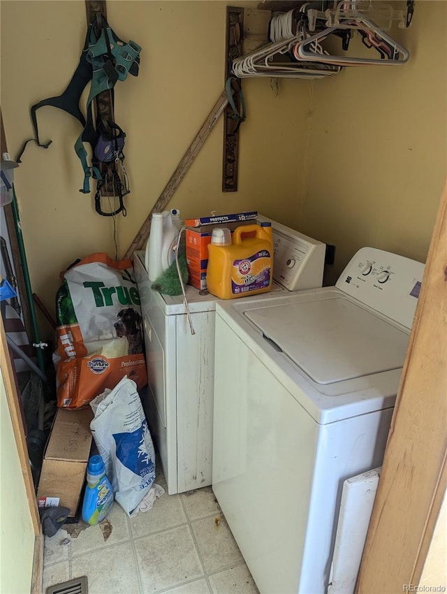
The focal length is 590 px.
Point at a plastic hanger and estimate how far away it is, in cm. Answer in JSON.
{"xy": [368, 33], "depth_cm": 209.2}
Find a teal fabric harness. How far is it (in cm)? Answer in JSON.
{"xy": [103, 78], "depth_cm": 235.2}
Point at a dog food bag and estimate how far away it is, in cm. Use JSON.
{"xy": [98, 330], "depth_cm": 251.4}
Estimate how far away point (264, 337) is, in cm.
185.3
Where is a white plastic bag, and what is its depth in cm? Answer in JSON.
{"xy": [123, 444], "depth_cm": 226.9}
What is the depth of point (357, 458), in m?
1.643
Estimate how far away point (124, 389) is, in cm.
226.6
